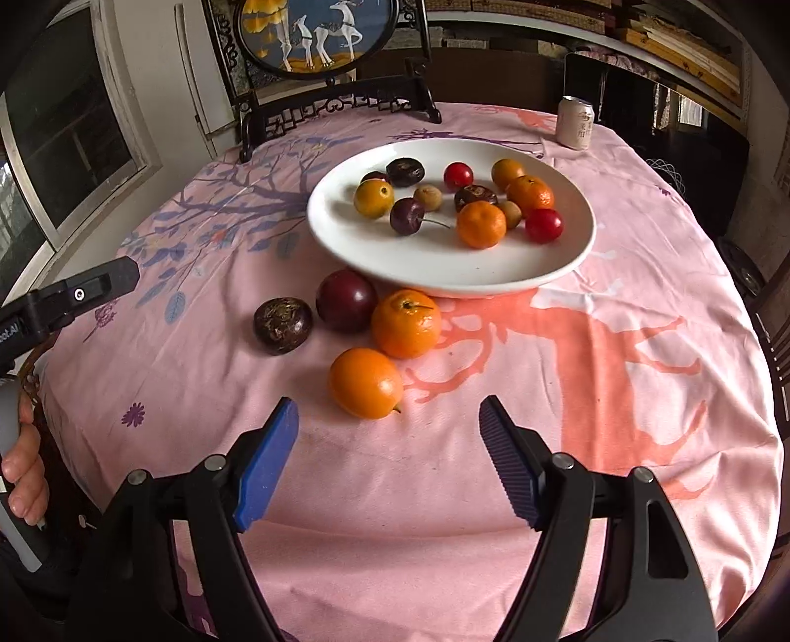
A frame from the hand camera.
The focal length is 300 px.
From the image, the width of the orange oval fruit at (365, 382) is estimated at 0.038 metres.
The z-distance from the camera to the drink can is 0.344 metres.
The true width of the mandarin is 0.041 metres.
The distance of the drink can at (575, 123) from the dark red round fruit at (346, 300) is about 0.477 metres.
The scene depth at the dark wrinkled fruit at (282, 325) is 0.184 metres.
